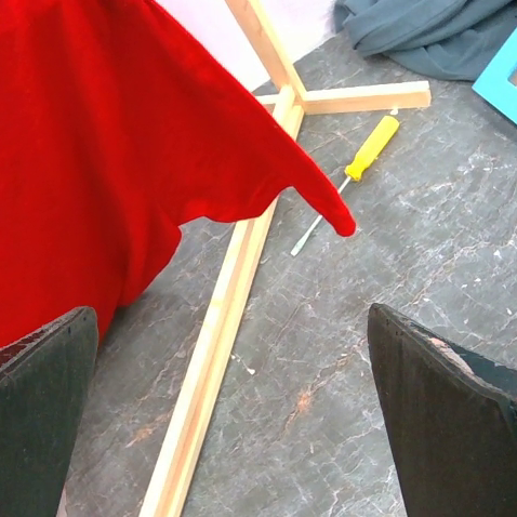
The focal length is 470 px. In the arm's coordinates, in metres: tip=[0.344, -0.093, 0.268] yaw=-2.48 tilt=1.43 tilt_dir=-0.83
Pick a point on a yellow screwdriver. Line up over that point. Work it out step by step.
Yellow screwdriver: at (371, 148)
Spot straight below the gripper: (398, 435)
Gap right in the image ≈ 0.024 m (measured parallel to the ground, though from here the point appears left of the landing spot)
Gap up in the image ≈ 0.249 m
Image right, in the arm's axes = (cos(yaw), sin(yaw)) = (cos(-2.48), sin(-2.48)) = (-0.789, -0.614)
Image up, in the arm's axes = (-sin(yaw), cos(yaw)) = (0.614, -0.789)
Move = gap right * image right + gap up * image up = 0.024 * (-0.789, -0.614) + 0.249 * (0.614, -0.789) = (0.134, -0.211) m
New position = tip + move = (0.344, -0.093) + (0.134, -0.211) = (0.478, -0.304) m
Distance to move = sqrt(0.134^2 + (-0.211)^2) = 0.250 m
Already lined up (within 0.02 m)? 0.250 >= 0.02, so no
